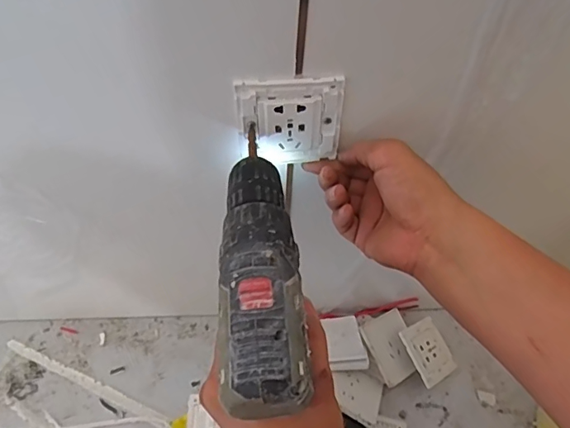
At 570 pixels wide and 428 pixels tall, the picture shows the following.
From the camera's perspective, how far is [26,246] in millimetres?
521

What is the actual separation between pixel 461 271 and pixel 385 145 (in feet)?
0.339

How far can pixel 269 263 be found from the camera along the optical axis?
0.275 metres

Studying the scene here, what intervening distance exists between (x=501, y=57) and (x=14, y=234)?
486 mm

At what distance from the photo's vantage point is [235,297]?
266mm

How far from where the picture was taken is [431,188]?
32.8 centimetres

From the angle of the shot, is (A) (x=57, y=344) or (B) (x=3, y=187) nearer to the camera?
(B) (x=3, y=187)

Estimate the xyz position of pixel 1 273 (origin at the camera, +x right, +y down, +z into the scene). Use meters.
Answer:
(-0.333, 0.070, 0.560)

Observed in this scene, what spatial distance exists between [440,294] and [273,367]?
0.143 m

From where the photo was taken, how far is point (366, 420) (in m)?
0.593

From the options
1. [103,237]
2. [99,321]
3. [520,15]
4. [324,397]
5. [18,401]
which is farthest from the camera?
[99,321]

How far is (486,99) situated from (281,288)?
0.228m

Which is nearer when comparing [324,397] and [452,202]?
[324,397]

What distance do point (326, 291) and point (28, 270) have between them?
15.57 inches

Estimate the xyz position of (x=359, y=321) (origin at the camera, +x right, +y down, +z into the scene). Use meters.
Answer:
(0.113, 0.162, 0.718)

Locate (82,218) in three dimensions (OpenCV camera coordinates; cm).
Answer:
(-20.8, 0.5, 48.9)

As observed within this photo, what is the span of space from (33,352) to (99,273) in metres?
0.191

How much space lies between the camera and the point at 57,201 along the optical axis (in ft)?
1.518

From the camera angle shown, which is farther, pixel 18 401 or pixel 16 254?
pixel 18 401

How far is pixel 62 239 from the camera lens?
1.703 feet

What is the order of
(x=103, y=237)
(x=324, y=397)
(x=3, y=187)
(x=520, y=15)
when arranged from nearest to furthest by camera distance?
(x=324, y=397)
(x=520, y=15)
(x=3, y=187)
(x=103, y=237)

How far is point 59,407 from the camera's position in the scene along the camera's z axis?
639mm

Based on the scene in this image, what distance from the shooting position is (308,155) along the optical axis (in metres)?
0.408
